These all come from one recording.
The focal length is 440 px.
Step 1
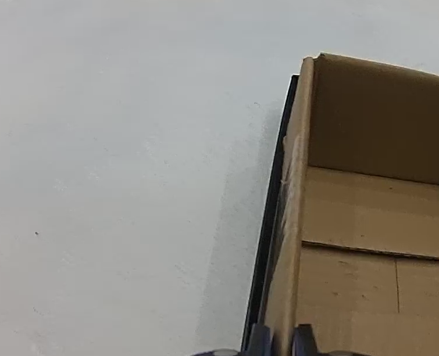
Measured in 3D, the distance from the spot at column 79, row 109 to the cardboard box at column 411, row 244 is 12.5 inches.
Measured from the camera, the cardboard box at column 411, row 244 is 10.3 inches away.
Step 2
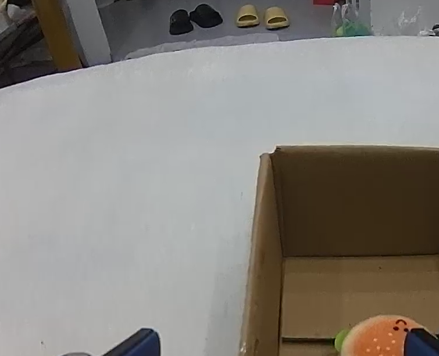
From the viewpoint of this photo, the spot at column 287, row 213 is 10.9 inches away.
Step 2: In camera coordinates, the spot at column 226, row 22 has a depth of 80.2 inches.
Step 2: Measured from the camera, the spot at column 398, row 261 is 11.0 inches away.
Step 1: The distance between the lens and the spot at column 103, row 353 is 9.7 inches.
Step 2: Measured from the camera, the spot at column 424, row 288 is 10.1 inches away.
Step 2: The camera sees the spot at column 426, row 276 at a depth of 10.4 inches.
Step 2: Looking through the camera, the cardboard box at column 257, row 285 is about 7.5 inches away.
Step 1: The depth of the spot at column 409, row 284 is 9.7 inches.
